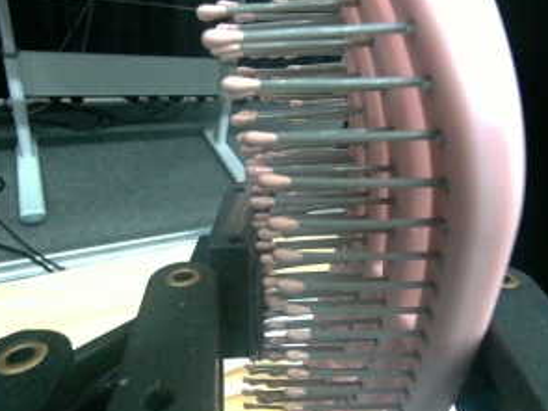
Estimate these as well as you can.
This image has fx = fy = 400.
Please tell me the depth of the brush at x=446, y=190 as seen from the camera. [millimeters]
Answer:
Roughly 55 mm.
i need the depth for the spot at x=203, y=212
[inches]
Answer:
Roughly 56.5 in.
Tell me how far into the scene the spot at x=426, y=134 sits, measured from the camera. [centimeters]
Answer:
Roughly 5.4 cm.
